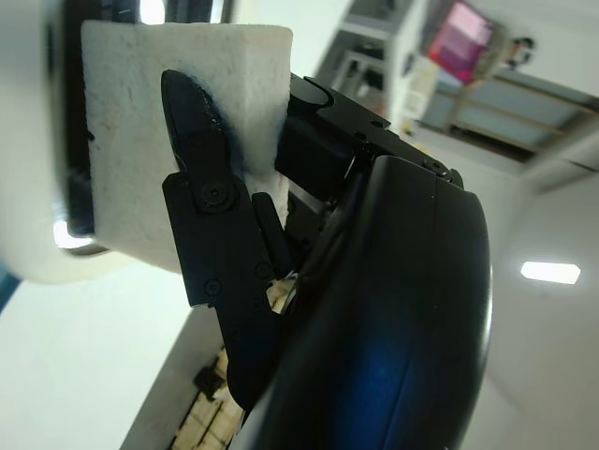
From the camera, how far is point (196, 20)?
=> 0.133 m
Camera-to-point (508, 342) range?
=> 3.333 m
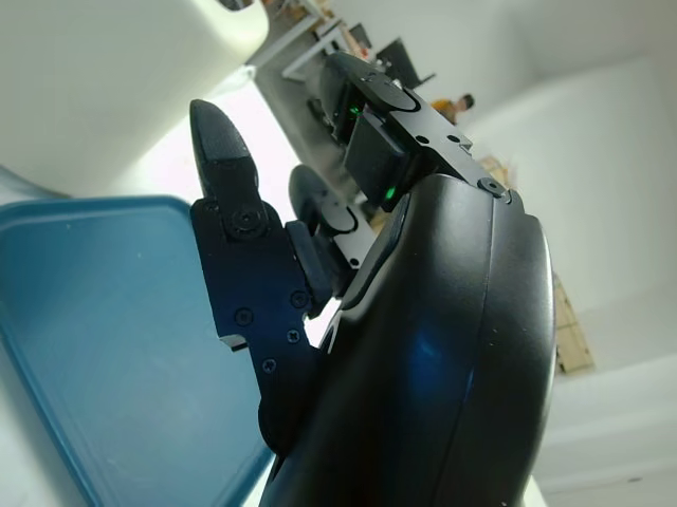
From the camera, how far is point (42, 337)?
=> 0.172 m
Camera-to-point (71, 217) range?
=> 0.207 m
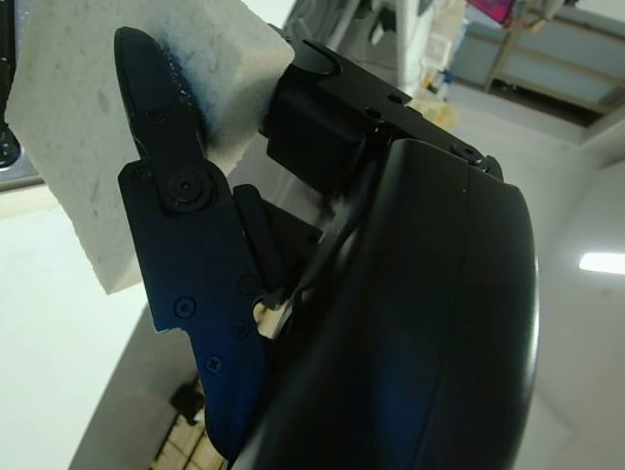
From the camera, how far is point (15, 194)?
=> 0.170 m
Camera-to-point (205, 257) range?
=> 0.074 m
